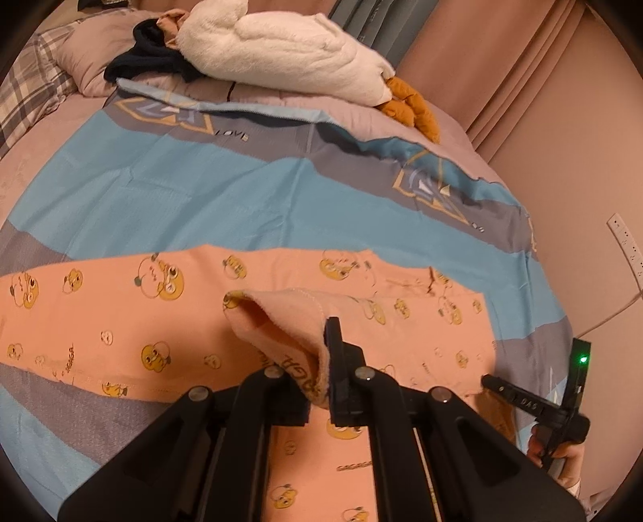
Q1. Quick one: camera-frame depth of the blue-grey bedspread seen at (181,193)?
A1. approx. 10 inches

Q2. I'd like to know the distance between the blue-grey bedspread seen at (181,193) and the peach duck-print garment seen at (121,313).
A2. approx. 6 inches

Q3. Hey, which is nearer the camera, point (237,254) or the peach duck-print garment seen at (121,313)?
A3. the peach duck-print garment seen at (121,313)

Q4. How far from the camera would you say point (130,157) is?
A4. approx. 10 inches

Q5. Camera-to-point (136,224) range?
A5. approx. 8 inches

